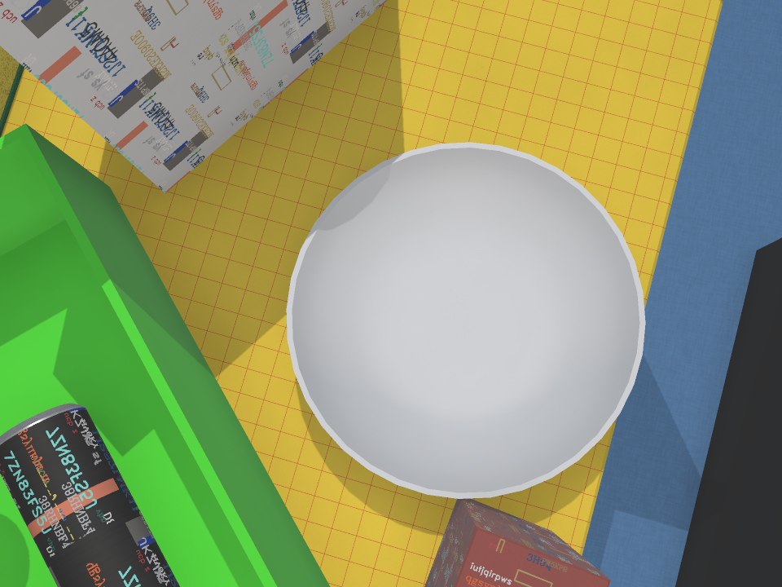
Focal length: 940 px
The photo places the bowl @ (465, 320) at a depth of 53.4cm.
Comparing point (191, 44) with point (556, 231), the nearer to the camera is point (191, 44).
Along the camera's viewing axis, point (424, 474) is 49.6cm out.
From the viewpoint of this photo, point (250, 60) is 49.4cm away.
Of point (283, 513) and point (723, 461), the one with the larger depth is point (723, 461).
A string stretched from point (283, 513) to the bowl @ (465, 320) would measure 14.6cm.
The distance from the camera to point (693, 421) comes out to 142.4cm.
From point (191, 44) to point (693, 421) it is 117.4cm.
